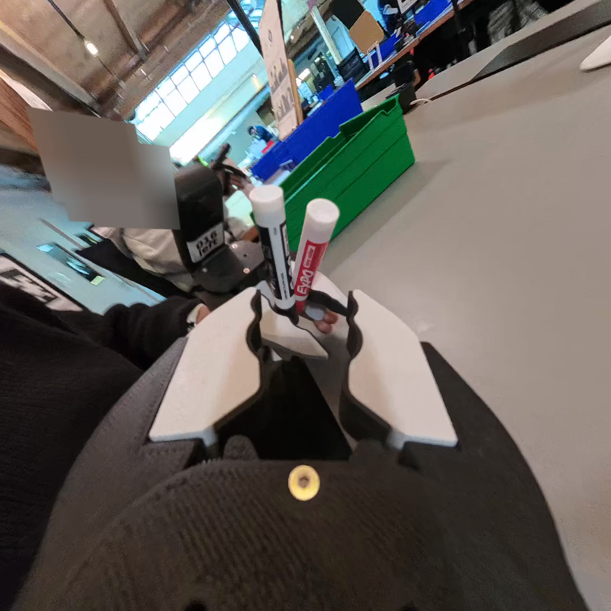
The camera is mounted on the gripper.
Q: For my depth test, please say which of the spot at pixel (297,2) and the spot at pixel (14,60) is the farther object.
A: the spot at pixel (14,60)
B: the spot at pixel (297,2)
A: B
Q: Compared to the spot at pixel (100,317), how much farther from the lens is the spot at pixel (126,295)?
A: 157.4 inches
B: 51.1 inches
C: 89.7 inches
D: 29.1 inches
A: A
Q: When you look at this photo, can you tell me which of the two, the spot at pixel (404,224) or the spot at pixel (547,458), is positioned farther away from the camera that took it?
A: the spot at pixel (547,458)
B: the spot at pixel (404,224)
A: B
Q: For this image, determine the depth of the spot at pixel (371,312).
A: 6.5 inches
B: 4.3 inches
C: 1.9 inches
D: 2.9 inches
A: B
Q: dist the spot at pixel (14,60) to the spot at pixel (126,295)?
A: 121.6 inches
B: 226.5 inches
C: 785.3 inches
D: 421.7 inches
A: A
